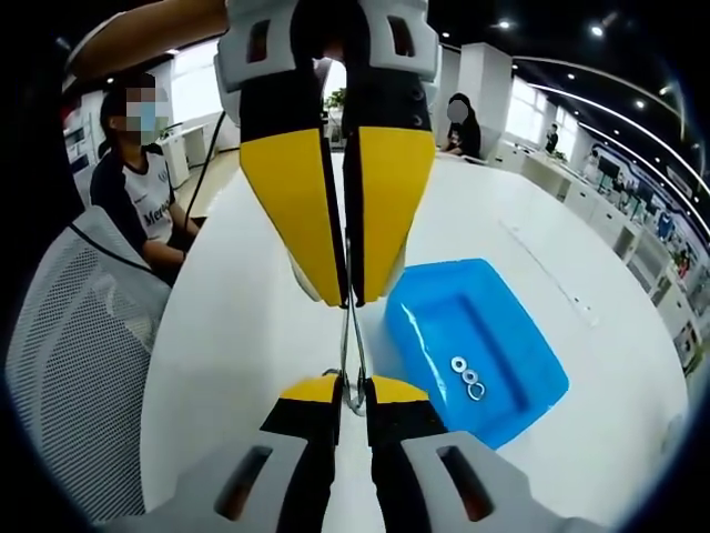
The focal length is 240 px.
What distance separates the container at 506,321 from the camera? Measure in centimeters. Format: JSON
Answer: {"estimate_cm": 19.7}
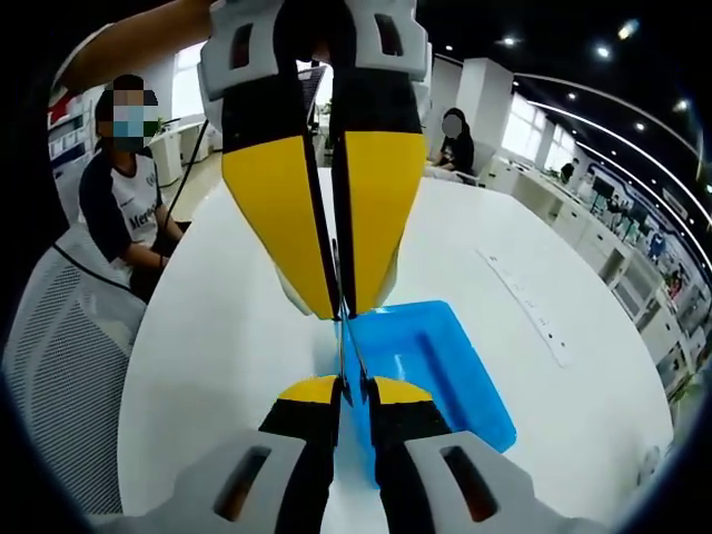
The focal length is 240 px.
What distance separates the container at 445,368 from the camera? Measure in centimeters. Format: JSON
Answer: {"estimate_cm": 22.4}
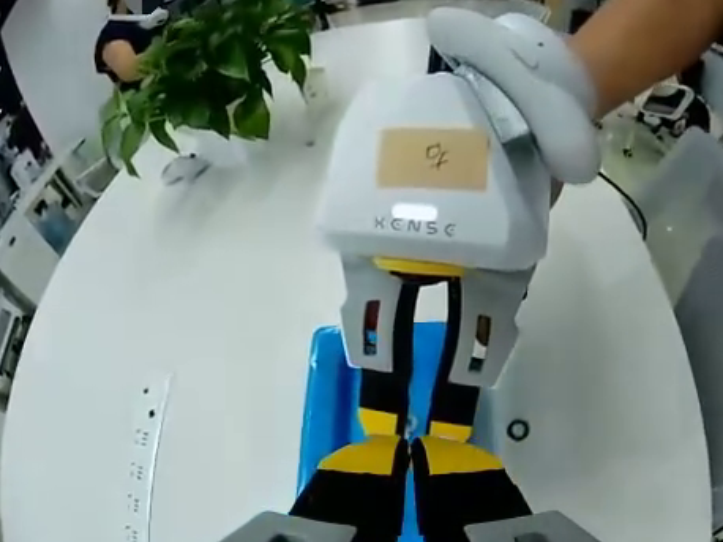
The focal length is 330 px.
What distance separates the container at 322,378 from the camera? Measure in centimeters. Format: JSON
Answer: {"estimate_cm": 25.9}
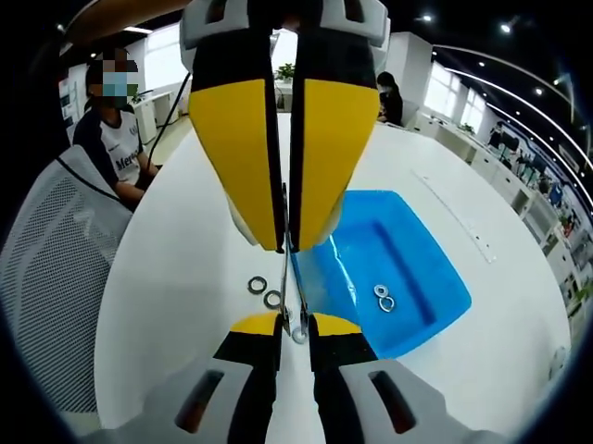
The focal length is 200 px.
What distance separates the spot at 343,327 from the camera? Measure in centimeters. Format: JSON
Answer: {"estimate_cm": 8.5}
